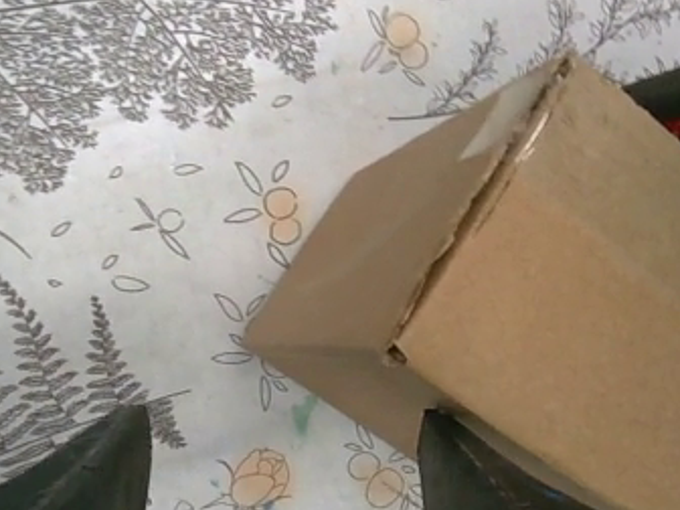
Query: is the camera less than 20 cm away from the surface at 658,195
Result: yes
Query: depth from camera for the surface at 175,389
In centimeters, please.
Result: Roughly 22.1 cm.
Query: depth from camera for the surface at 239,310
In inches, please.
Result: 8.9 in or so.
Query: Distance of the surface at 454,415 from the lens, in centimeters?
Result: That's 13.8 cm.
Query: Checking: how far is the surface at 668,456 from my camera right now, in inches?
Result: 5.6 in.
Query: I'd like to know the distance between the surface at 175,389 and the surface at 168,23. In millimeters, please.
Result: Close to 101 mm.
